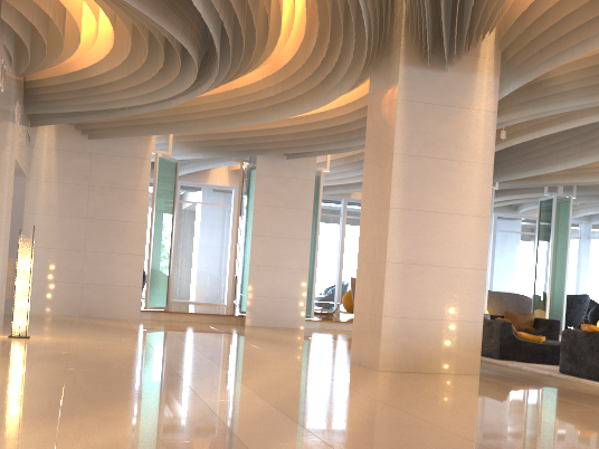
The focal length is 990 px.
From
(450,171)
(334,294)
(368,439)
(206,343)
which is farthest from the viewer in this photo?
(334,294)

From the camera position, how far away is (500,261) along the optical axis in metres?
30.0

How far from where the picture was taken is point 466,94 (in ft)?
38.0

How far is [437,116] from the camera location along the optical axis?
37.7ft

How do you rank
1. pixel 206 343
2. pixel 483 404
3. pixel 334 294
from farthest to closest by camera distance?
pixel 334 294 > pixel 206 343 > pixel 483 404

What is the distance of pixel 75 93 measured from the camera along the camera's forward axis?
1651 cm

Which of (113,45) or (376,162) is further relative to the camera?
(113,45)

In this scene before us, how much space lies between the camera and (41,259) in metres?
20.1

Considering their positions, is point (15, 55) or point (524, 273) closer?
point (15, 55)

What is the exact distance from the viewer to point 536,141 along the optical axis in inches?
723

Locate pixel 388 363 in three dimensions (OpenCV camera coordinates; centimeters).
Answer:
(101, 159, 1124)

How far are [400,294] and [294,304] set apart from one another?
31.6 feet

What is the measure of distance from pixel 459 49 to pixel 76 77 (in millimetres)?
6861

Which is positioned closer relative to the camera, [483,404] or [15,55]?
[483,404]

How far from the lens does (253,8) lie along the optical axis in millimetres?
10782

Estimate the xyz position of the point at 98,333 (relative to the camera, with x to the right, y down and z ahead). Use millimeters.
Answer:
(-2954, 1629, 15105)

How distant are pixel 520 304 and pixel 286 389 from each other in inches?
664

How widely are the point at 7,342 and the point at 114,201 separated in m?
8.36

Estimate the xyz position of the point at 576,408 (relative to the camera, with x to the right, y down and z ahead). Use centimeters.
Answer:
(243, 162, 848)

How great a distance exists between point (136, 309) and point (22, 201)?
9.93 feet

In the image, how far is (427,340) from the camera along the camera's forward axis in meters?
11.3

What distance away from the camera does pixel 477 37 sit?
1134cm

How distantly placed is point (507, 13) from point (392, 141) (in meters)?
1.92
